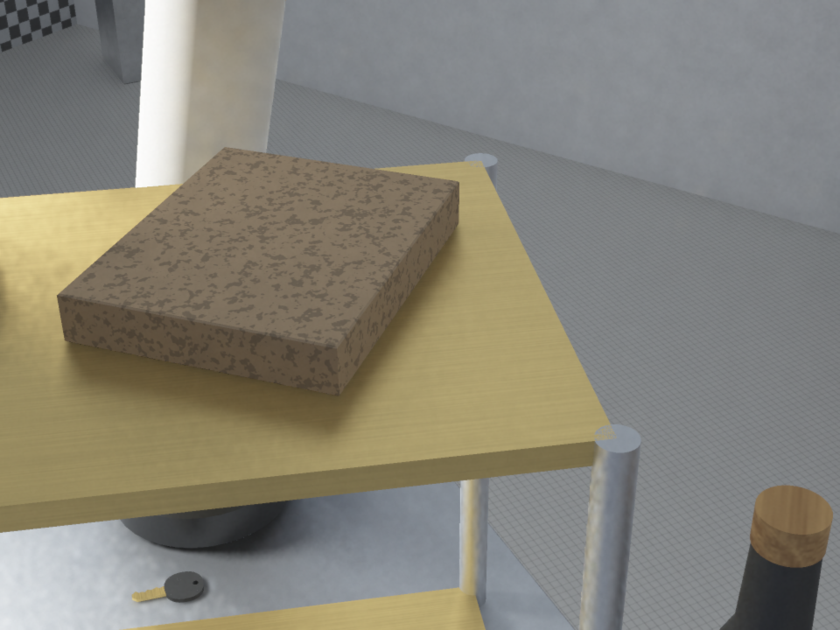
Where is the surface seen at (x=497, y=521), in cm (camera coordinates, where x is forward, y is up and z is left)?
(233.7, -36.4, -13.7)

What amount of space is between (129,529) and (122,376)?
0.444 metres

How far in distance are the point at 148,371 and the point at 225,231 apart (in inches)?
3.38

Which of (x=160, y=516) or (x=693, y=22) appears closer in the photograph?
(x=160, y=516)

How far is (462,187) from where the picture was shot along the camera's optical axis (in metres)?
0.703

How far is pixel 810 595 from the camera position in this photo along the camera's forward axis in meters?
0.531

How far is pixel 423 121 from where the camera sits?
12.585 ft

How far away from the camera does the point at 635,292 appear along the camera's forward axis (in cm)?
300.3

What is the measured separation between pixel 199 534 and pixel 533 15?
2741mm

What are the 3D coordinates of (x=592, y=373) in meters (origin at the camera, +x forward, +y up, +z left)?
(2.729, -0.120, -0.357)

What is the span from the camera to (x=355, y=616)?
875mm

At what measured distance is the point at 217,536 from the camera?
94.4 centimetres

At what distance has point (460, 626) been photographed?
0.866m

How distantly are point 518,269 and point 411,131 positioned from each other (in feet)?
10.450

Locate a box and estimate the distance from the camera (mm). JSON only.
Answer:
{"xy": [266, 269], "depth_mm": 580}

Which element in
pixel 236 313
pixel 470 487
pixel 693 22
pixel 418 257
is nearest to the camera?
pixel 236 313

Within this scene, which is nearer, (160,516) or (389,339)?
(389,339)

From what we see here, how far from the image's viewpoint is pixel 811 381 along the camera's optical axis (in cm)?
269.7
